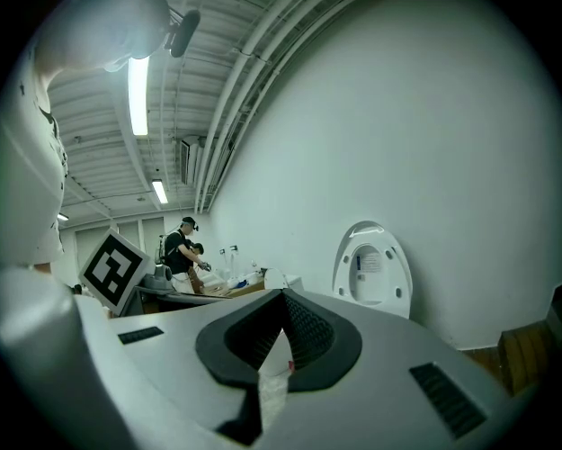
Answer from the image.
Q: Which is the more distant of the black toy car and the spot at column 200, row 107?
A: black toy car not visible
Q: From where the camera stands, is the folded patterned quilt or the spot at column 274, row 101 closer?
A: no folded patterned quilt in view
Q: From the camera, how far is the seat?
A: 62.5 centimeters
